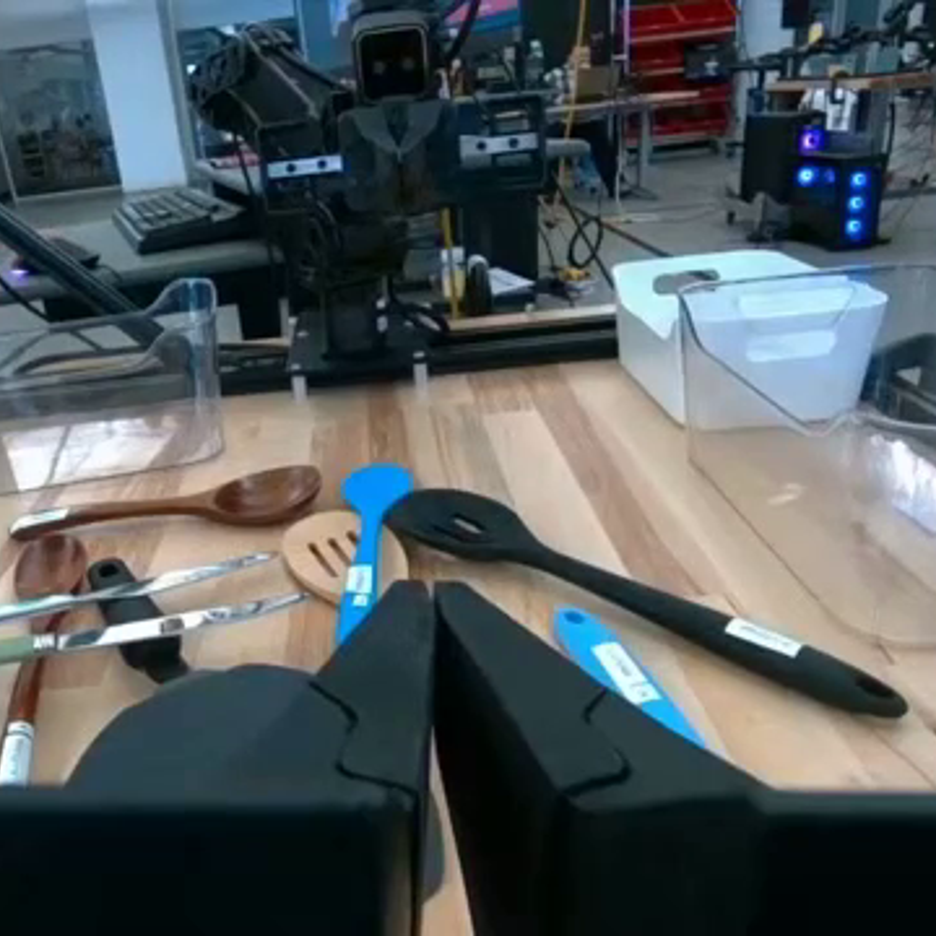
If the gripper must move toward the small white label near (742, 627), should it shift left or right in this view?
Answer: Right
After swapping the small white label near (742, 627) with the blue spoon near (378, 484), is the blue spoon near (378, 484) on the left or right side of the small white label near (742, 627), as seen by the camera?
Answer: Right
